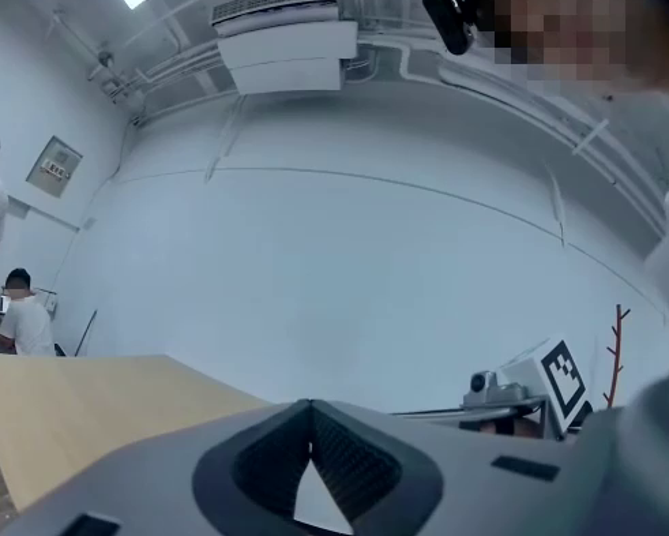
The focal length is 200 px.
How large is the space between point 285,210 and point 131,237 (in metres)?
1.461

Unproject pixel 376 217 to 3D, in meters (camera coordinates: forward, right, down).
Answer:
(1.210, 0.248, -0.296)

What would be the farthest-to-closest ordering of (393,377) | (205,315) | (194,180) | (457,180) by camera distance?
(194,180) → (457,180) → (205,315) → (393,377)

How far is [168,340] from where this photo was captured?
103.3 centimetres

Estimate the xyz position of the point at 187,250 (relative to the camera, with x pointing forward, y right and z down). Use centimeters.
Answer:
(122.0, -101.2, -15.0)

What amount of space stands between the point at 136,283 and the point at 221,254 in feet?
2.728

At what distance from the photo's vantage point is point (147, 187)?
4.861ft

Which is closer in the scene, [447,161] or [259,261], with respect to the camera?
[259,261]

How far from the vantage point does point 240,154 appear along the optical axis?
1.504 metres

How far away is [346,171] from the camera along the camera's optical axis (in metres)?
1.327

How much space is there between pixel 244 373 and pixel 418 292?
1.050m

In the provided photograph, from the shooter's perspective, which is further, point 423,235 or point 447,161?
point 447,161

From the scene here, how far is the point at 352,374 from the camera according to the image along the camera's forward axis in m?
0.957

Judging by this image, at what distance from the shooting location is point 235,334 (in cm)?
103.6

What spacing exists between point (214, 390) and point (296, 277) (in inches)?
29.08

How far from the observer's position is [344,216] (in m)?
1.221

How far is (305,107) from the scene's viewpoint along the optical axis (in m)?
1.641

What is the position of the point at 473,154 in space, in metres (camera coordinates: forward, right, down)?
(1.360, 1.053, -0.866)

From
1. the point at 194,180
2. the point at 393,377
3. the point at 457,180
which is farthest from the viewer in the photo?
the point at 194,180

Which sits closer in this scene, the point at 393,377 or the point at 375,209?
the point at 393,377

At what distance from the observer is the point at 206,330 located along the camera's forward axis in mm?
1046

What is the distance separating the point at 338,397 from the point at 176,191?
6.414ft

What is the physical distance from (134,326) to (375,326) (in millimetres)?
1703
